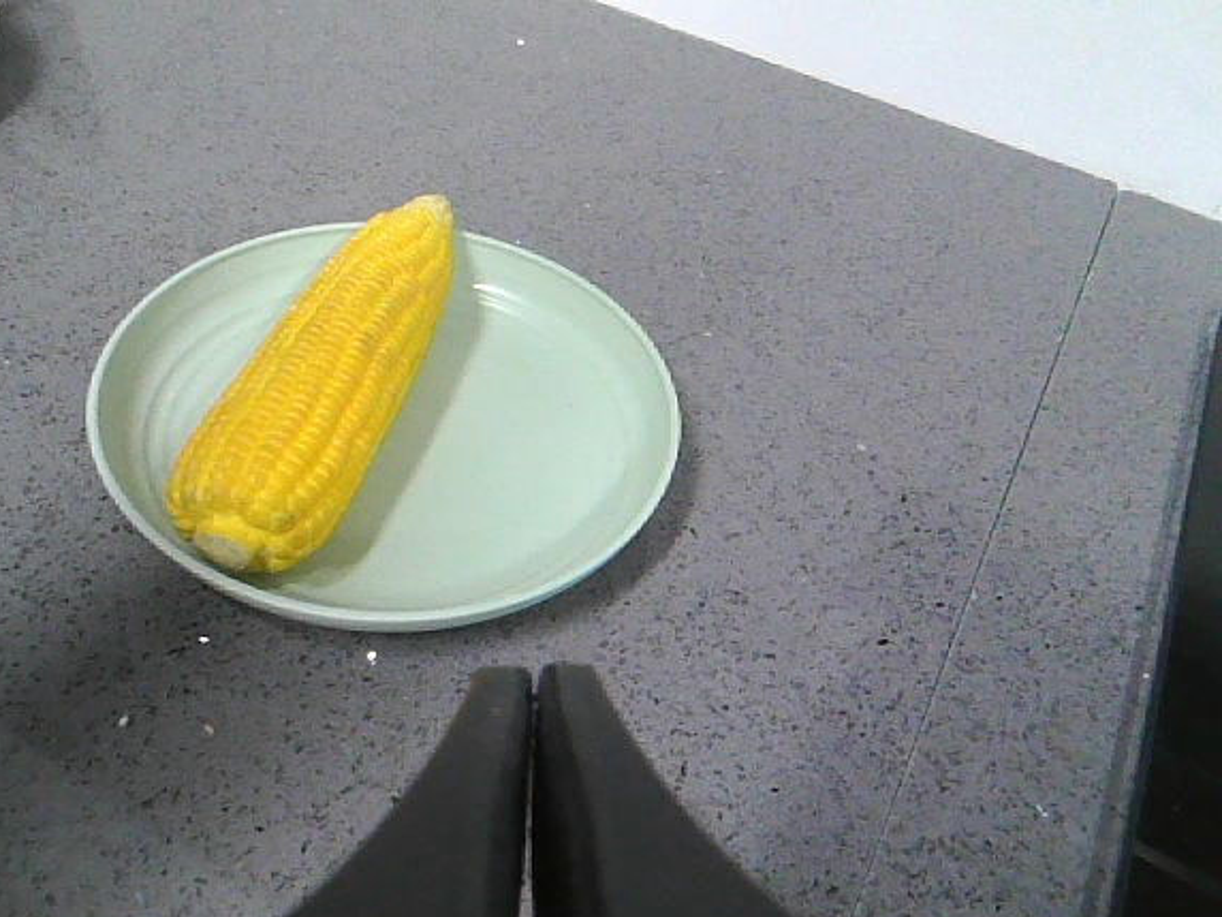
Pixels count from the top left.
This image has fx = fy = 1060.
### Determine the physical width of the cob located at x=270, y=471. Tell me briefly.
Probably around 0.047 m.

